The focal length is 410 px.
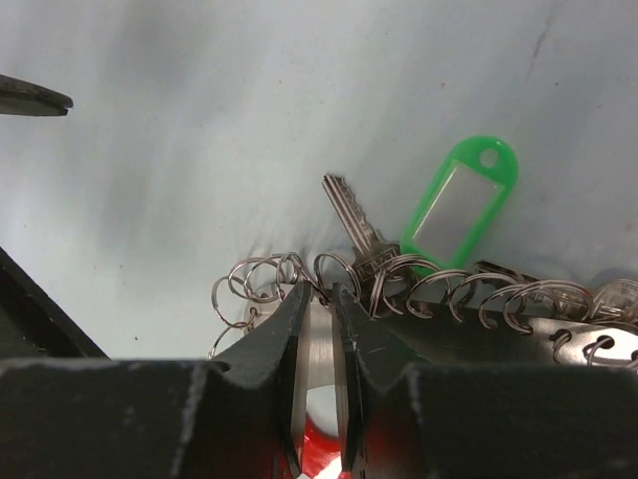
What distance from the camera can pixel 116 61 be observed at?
0.665 ft

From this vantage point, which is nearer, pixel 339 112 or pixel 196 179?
pixel 339 112

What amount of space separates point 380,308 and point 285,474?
0.236 feet

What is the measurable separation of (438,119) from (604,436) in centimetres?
11.8

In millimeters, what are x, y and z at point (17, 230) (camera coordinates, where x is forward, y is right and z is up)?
(265, -196, 6)

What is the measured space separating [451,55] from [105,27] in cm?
17.2

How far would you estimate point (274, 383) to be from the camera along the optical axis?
6.6 cm

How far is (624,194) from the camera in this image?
112mm

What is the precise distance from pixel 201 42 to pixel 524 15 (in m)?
0.127

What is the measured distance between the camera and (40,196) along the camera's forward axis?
248 mm

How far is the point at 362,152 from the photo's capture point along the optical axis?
0.148 metres

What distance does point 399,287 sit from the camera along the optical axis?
14.4cm

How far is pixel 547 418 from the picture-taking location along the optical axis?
0.031 m

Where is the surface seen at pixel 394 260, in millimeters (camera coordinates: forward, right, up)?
(142, 26, -7)

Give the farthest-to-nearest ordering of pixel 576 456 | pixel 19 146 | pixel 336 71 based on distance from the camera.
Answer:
pixel 19 146 → pixel 336 71 → pixel 576 456

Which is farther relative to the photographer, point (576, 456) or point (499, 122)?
point (499, 122)

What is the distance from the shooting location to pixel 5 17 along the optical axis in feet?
0.792

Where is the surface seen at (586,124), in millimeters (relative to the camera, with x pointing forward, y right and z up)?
(115, 76, 33)

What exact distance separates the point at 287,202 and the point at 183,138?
62 mm

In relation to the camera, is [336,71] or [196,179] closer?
[336,71]

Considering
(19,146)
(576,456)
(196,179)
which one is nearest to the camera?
(576,456)

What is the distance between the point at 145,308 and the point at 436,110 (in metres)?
0.171

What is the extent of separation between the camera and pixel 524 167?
12.4 cm
